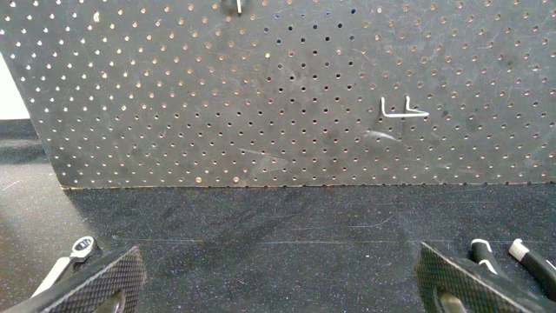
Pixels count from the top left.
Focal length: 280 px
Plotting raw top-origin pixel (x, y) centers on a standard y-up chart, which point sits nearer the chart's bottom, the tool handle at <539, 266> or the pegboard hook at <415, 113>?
The pegboard hook
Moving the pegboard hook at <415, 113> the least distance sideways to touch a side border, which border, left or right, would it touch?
Right
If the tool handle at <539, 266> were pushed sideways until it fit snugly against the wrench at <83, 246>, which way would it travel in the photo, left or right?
Left
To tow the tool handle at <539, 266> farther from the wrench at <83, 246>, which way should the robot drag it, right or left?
Right
